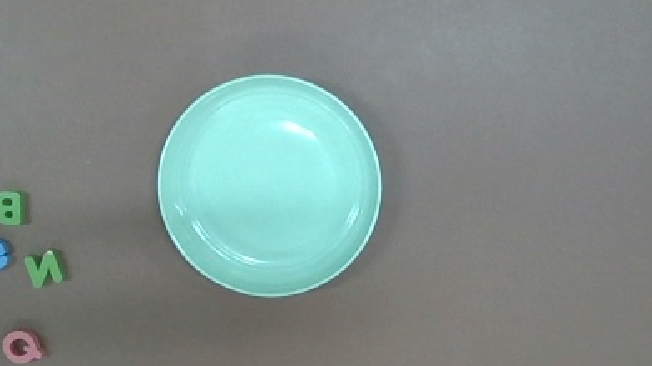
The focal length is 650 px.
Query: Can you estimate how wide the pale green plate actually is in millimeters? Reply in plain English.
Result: Measured across, the pale green plate comes to 198 mm.
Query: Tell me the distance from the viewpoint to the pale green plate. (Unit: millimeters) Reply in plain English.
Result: From the lens, the pale green plate is about 592 mm away.
